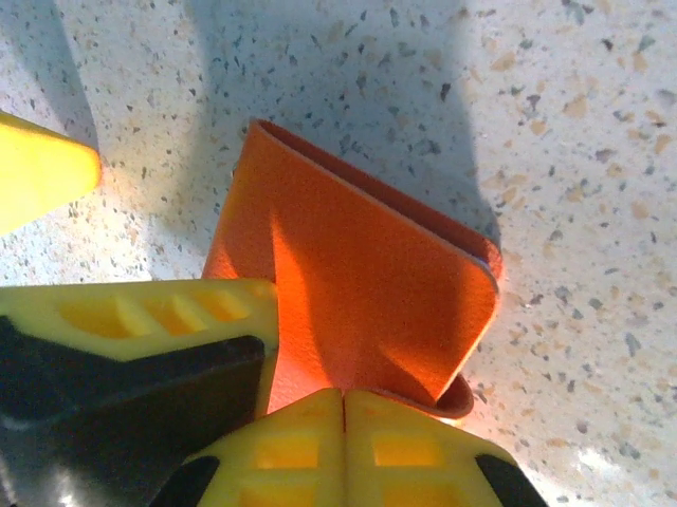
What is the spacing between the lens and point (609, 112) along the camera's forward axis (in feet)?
0.24

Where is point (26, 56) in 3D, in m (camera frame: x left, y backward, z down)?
(0.125, -0.164, -0.080)

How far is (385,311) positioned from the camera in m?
0.09

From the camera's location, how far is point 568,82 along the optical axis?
0.251ft

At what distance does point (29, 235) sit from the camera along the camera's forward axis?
0.621 ft

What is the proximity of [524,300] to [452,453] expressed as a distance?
3.9 centimetres

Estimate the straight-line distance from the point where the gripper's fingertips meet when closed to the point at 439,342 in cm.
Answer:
2.7

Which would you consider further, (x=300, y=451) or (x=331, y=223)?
(x=331, y=223)

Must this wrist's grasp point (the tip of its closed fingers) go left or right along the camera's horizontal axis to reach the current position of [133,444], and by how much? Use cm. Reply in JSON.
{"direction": "left", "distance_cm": 2.7}

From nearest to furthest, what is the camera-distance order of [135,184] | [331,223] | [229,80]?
[331,223] < [229,80] < [135,184]

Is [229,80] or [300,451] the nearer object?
[300,451]

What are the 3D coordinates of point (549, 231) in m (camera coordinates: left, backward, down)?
(-0.042, -0.083, -0.005)

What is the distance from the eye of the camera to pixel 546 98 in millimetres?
79

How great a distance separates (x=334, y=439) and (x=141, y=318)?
3.6 centimetres

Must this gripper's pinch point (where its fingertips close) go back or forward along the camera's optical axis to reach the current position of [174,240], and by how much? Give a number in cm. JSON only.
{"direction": "forward", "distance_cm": 4.6}

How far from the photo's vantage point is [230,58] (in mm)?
114

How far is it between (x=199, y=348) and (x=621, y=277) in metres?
0.08

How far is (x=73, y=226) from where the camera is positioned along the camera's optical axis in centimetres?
16.9

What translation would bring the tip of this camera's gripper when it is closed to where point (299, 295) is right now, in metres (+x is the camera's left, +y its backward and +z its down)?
(0.011, -0.007, -0.026)

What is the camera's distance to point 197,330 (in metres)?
0.07

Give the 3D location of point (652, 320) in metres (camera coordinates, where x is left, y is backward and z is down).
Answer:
(-0.058, -0.077, 0.012)

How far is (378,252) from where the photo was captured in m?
0.09

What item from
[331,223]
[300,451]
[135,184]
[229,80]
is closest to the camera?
[300,451]

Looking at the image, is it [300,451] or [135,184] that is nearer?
[300,451]

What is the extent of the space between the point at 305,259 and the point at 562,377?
0.06 m

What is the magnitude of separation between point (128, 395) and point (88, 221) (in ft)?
0.46

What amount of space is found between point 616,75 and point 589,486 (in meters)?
0.08
